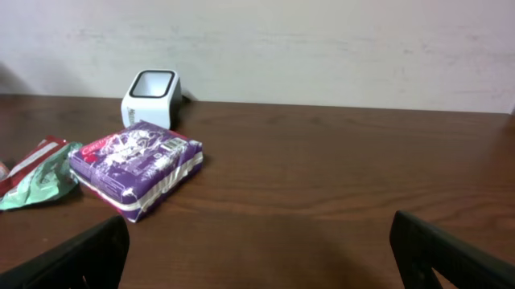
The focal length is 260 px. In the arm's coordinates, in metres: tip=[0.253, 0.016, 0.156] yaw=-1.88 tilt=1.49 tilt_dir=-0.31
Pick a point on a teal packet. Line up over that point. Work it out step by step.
Teal packet: at (47, 184)
Where the gripper would land: below the image
Gap right in the image ~ -0.244 m
Gap up in the image ~ 0.171 m
Image right, in the arm's axes = (cos(yaw), sin(yaw)) = (cos(-1.88), sin(-1.88)) = (-0.304, -0.953)
Image up, in the arm's axes = (-sin(yaw), cos(yaw)) = (0.953, -0.304)
Move = gap right * image right + gap up * image up = -0.244 * (-0.304, -0.953) + 0.171 * (0.953, -0.304) = (0.237, 0.181) m
Target = tip + move = (0.253, 0.016) + (0.237, 0.181) = (0.490, 0.197) m
Length of the move = sqrt(0.237**2 + 0.181**2) = 0.298 m
Lined up before the move (within 0.02 m)? 0.298 >= 0.02, so no
